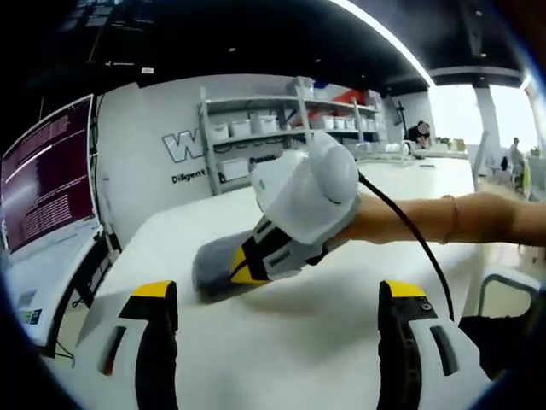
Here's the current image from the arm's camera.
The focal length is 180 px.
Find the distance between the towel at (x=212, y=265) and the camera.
0.260 m from the camera.
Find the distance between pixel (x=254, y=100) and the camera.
2.313 m from the camera.
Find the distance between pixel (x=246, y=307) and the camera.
0.194 m from the camera.
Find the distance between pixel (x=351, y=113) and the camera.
3.867 m from the camera.
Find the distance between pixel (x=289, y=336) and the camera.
0.145 m from the camera.
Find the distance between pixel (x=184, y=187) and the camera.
2.469 m from the camera.
